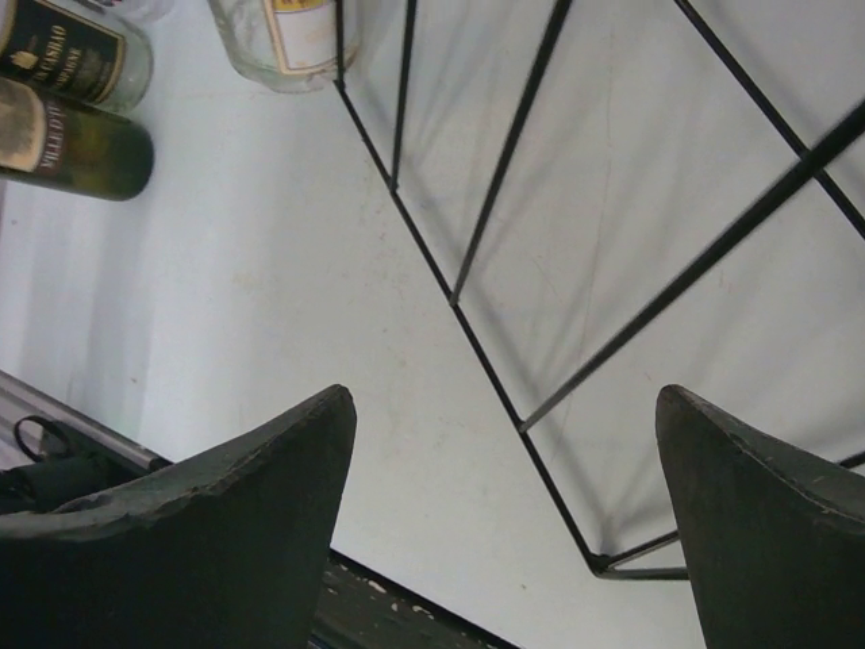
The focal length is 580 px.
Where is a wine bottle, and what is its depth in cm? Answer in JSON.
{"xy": [12, 134], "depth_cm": 41.1}
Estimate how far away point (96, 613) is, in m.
0.06
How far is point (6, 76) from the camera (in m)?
0.44
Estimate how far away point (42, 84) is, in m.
0.45
